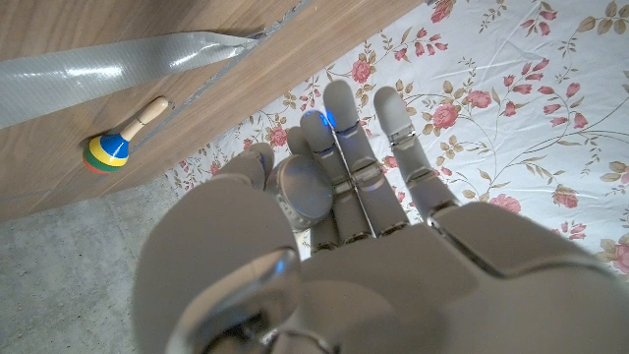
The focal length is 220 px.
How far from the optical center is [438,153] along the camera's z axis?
1.661 ft

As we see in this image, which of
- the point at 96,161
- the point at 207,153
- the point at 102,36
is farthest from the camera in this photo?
the point at 207,153

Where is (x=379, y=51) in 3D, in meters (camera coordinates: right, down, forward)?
(0.162, -0.277, 0.504)

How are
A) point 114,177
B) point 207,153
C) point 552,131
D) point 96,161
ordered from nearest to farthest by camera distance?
point 96,161 → point 552,131 → point 114,177 → point 207,153

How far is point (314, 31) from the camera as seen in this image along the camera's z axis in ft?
1.222

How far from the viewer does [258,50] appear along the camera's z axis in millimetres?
350

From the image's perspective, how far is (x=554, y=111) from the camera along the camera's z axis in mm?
413

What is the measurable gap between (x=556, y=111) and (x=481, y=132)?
117 mm

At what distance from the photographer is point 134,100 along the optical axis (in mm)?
330

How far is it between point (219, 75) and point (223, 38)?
4.16 inches

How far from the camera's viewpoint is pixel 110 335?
69.7 centimetres

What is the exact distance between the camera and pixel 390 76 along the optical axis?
507 mm

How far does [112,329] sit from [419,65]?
1.128 m

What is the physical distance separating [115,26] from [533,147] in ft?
2.210

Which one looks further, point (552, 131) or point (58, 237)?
point (58, 237)

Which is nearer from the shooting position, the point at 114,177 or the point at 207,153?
the point at 114,177

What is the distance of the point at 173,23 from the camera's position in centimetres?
23.1

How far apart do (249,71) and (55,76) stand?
25.0 cm

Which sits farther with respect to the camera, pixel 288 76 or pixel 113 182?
pixel 113 182

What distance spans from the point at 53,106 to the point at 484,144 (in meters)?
0.679

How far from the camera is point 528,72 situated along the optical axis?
16.39 inches

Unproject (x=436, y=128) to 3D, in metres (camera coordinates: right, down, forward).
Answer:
(0.289, -0.113, 0.496)

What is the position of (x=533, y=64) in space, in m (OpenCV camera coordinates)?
(0.420, -0.204, 0.411)
